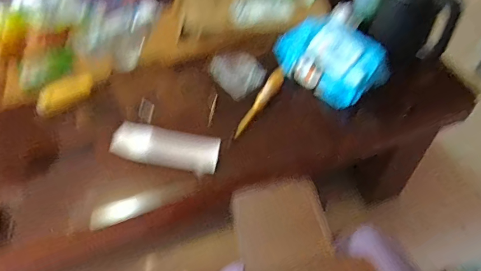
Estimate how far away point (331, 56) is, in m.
0.750
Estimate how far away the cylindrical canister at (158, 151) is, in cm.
69.6
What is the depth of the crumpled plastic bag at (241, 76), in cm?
79.9
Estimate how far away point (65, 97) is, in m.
0.736
